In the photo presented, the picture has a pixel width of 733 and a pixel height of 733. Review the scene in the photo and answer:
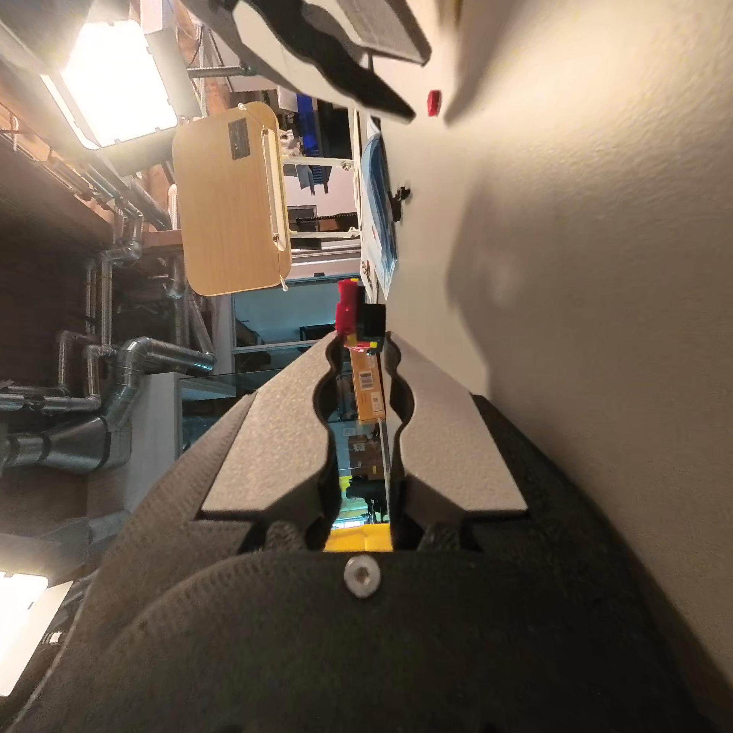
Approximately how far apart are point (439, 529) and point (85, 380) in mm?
3244

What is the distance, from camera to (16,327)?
2.192 m

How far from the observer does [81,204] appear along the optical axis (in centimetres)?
257.7

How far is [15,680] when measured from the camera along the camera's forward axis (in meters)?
0.573

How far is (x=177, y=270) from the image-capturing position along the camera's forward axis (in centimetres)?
319.0

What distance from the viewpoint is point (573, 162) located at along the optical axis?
62mm

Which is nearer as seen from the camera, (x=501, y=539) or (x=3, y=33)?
(x=501, y=539)

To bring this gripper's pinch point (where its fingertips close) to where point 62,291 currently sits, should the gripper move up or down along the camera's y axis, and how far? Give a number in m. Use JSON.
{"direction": "up", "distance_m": 0.603}

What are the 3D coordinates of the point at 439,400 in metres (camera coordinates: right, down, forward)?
(0.022, 0.010, 0.093)

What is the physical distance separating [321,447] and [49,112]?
11.105 feet

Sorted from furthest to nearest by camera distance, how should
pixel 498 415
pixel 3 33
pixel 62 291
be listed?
pixel 62 291 → pixel 3 33 → pixel 498 415

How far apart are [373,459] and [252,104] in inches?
152.25

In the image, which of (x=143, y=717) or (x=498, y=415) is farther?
(x=498, y=415)

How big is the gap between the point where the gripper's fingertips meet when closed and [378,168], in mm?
232

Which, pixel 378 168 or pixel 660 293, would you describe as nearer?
pixel 660 293

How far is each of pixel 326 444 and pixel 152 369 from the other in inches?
141.50

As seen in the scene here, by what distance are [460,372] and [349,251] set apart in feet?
15.627

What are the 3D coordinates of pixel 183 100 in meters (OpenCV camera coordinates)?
(-0.513, -0.743, 0.860)

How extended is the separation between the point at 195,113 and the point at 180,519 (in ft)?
3.951

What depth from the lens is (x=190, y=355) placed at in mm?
3243

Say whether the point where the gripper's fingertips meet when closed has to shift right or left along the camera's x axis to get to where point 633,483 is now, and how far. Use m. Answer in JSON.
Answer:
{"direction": "right", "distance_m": 0.047}

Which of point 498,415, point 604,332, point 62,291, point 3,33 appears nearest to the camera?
point 604,332

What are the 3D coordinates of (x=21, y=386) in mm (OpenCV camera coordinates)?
(-2328, 133, 2076)

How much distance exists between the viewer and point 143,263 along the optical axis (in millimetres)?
3177

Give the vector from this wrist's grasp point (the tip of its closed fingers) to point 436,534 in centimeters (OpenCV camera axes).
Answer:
(1.3, 4.7, -9.3)

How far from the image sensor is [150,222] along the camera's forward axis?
122.69 inches

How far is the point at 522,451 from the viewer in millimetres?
77
